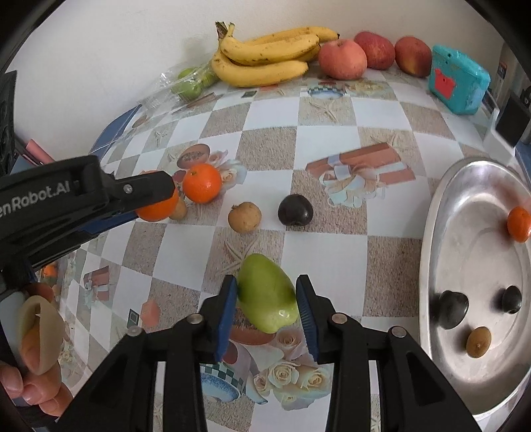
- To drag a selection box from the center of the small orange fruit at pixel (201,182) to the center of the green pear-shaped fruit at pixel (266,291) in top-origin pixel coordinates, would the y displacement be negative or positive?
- Positive.
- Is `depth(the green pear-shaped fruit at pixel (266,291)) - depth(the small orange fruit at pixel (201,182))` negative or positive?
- Negative.
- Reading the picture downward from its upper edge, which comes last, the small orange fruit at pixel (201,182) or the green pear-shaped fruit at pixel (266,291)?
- The green pear-shaped fruit.
